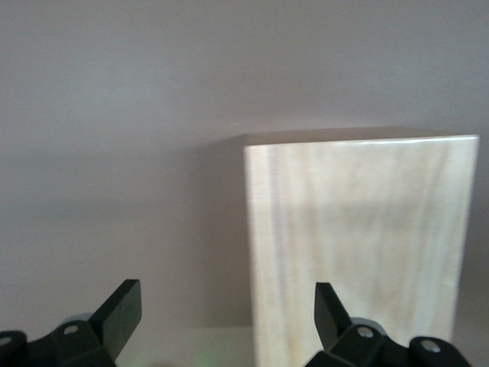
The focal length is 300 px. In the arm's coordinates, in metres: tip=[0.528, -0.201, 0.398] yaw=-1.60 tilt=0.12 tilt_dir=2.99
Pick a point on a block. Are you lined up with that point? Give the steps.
Block: pixel (359, 209)
Going straight down, the gripper lands at: (244, 177)
Error right in the picture ~ 0.140 m
Error up in the picture ~ -0.005 m
Picture right, in the arm's axes = (cos(yaw), sin(yaw)) = (cos(-1.60), sin(-1.60)) = (-0.029, -1.000)
Picture up, in the arm's axes = (-sin(yaw), cos(yaw)) = (1.000, -0.029)
Move = error right * picture right + error up * picture up = 0.140 * (-0.029, -1.000) + (-0.005) * (1.000, -0.029) = (-0.009, -0.140) m
New position = tip + move = (0.528, -0.201) + (-0.009, -0.140) = (0.519, -0.341) m
Distance to move = sqrt((-0.009)**2 + (-0.140)**2) = 0.140 m
Lined up (within 0.02 m)? 0.140 >= 0.02, so no
